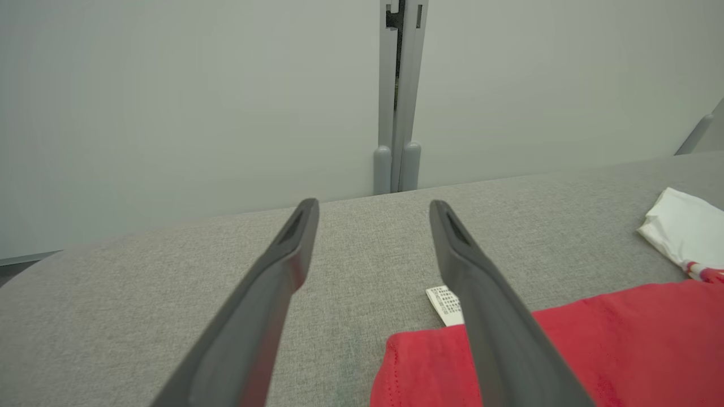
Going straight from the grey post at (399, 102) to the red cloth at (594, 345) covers 48.2cm.
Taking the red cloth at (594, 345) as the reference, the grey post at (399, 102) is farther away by 38.9cm.
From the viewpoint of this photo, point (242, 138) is 53.0cm away.
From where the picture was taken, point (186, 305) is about 20.0cm away.
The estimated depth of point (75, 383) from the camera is 16.0cm.
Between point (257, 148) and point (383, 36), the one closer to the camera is point (383, 36).
